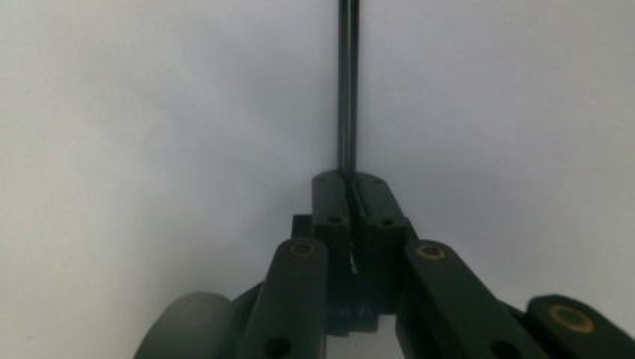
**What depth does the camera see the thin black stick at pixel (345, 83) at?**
roughly 9.9 cm

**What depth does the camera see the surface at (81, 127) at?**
roughly 10.8 cm

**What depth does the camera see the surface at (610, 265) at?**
roughly 10.9 cm

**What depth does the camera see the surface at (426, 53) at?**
roughly 9.7 cm

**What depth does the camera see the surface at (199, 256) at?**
roughly 11.7 cm

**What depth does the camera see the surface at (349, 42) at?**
roughly 9.6 cm

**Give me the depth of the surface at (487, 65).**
roughly 9.6 cm

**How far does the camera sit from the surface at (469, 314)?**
roughly 5.2 cm

